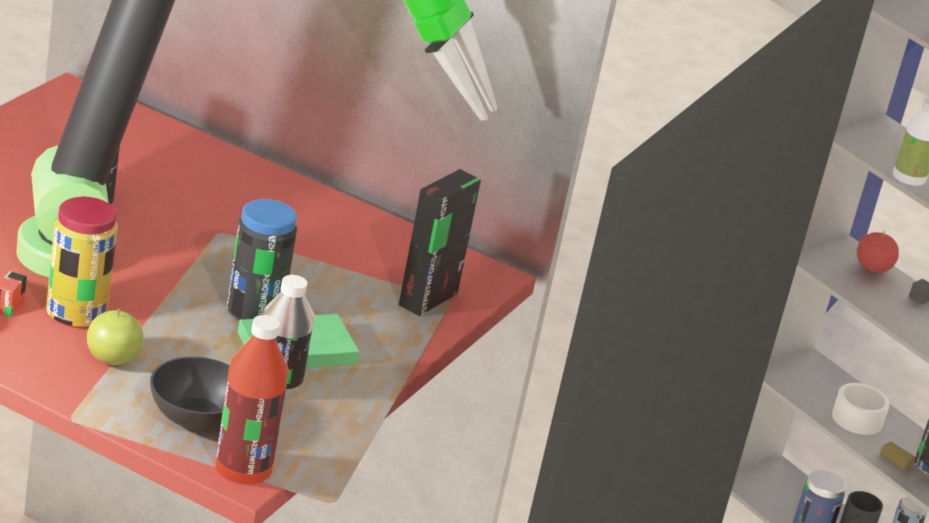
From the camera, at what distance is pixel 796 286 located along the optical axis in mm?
4167

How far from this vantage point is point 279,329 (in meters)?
2.763

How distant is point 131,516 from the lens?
3.771 m

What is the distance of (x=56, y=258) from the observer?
282.8 cm

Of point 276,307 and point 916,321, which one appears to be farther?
point 916,321

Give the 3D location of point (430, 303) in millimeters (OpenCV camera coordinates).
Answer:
(-45, 56, 3043)

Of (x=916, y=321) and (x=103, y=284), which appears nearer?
(x=103, y=284)

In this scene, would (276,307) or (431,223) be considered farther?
(431,223)

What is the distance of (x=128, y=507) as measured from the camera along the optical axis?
12.354 feet

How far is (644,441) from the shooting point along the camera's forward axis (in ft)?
8.649

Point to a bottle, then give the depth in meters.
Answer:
(252,407), 2.600 meters

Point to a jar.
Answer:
(81, 261)

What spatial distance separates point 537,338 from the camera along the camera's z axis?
3.251 m

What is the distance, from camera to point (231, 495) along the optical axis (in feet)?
8.641

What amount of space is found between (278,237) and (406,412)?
23.60 inches

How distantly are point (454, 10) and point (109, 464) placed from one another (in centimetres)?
118.0

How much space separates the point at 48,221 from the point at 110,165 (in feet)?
0.347

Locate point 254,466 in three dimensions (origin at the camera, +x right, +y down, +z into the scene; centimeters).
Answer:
(-24.1, 23.5, 264.5)

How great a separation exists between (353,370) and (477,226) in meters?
0.400
